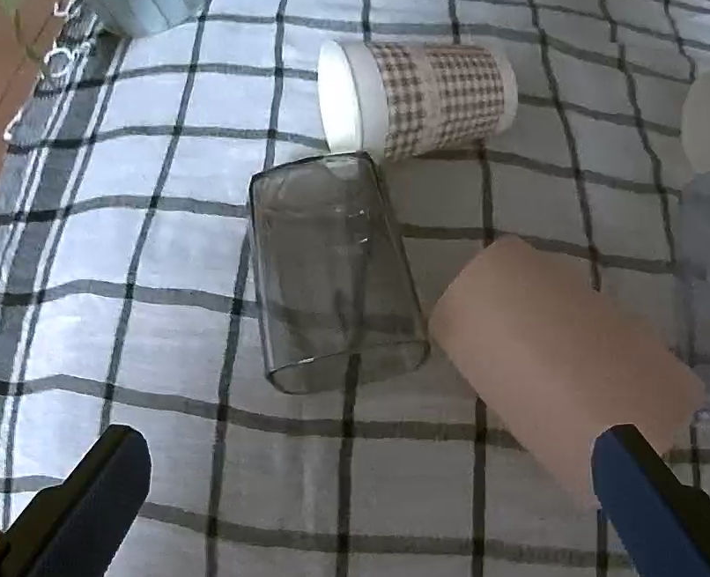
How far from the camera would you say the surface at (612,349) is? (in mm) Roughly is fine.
184
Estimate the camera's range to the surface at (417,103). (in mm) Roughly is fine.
242
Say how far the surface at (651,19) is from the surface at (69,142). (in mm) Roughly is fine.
435
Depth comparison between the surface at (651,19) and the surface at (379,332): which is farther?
surface at (651,19)
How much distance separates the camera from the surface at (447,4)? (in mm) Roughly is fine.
342
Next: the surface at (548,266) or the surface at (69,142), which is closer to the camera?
surface at (548,266)
